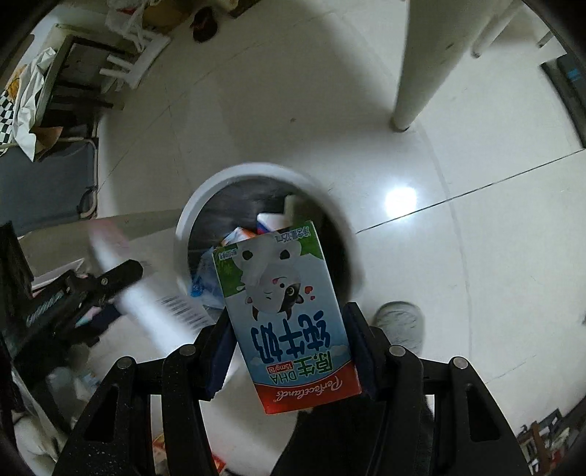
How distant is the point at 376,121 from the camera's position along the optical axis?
1.135ft

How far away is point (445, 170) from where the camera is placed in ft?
1.06

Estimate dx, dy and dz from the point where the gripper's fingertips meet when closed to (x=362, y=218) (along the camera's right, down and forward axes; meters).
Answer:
(0.124, -0.088, 0.264)

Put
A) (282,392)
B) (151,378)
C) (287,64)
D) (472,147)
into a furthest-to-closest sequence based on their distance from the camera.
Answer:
(287,64) → (472,147) → (282,392) → (151,378)

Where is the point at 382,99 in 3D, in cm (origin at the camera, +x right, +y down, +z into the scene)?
(16.9, -27.8, 33.2)

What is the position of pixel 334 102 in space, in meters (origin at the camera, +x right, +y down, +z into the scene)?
(0.078, -0.277, 0.362)

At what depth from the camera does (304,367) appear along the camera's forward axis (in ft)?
0.30

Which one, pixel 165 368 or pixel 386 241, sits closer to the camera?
pixel 165 368

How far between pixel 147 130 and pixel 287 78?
1.516 ft

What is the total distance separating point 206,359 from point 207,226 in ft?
0.79

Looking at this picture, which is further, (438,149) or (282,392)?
(438,149)

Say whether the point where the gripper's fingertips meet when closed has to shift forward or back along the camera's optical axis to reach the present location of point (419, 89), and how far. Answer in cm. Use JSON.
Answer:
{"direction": "forward", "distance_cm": 6.2}

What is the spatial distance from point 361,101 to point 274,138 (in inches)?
7.46

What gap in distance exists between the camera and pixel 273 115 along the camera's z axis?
0.40 metres

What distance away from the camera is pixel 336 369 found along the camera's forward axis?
0.294ft

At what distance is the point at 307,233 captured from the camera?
0.10m

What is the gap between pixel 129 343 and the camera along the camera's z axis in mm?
791

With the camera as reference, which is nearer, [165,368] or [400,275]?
[165,368]

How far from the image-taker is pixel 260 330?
0.313ft

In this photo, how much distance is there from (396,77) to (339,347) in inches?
18.51

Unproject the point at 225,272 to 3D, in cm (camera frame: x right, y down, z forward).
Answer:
(-3.2, 1.2, 10.0)

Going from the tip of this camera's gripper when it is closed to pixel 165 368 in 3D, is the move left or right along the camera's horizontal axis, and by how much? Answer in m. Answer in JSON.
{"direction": "left", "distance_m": 0.047}

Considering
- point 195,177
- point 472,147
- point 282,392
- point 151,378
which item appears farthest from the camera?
point 195,177

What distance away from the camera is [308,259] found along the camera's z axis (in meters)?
0.10

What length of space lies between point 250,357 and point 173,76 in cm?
75.6

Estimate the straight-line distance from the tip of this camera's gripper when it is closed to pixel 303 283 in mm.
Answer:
36

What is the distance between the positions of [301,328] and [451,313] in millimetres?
436
